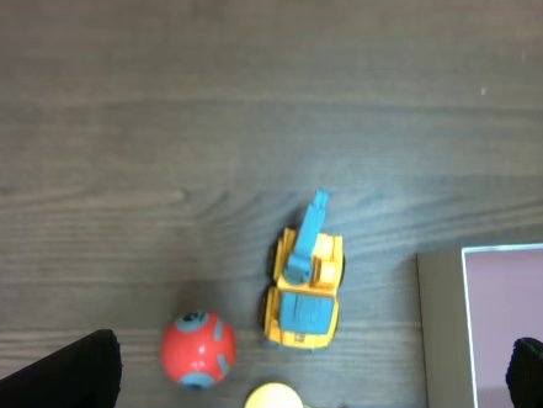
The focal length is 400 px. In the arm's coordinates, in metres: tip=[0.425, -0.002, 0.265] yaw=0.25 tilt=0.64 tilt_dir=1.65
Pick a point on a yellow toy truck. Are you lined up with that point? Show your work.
Yellow toy truck: pixel (299, 306)
Spot straight below the gripper: (281, 301)
Error right in the image ≈ 0.014 m
Error up in the image ≈ -0.002 m
Image right, in the arm's axes = (cos(yaw), sin(yaw)) = (cos(0.25), sin(0.25)) = (0.969, 0.247)
Image up, in the arm's axes = (-sin(yaw), cos(yaw)) = (-0.247, 0.969)
Move = error right · image right + error up · image up = 0.014 · (0.969, 0.247) + (-0.002) · (-0.247, 0.969) = (0.014, 0.002) m
Target = tip + move = (0.425, -0.002) + (0.014, 0.002) = (0.439, 0.000) m
Length of the move = √(0.014² + 0.002²) = 0.014 m
Lined up (within 0.02 m)? 0.014 < 0.02, so yes
